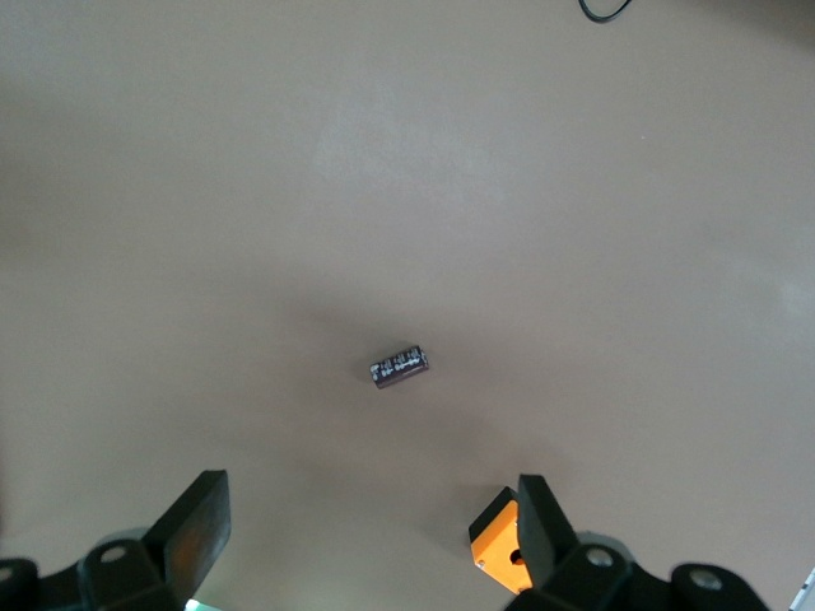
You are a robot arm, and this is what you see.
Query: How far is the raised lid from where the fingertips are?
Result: not in frame
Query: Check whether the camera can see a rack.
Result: no
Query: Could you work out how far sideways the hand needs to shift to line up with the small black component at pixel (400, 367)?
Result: right by 0.3 centimetres
